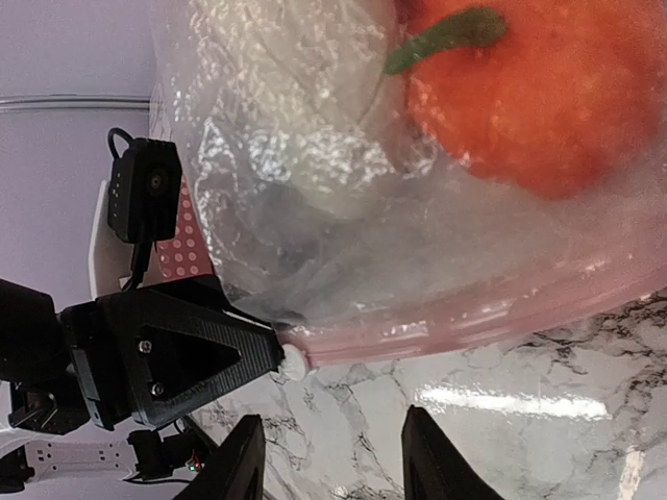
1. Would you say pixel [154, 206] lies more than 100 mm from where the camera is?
yes
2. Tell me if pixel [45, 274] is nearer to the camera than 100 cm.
yes
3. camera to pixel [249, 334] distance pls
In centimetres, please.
~13.5 cm
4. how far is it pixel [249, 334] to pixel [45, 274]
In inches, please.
~30.4 in
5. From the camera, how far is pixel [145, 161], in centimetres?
~16.3 cm
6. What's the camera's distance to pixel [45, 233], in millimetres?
~640 mm
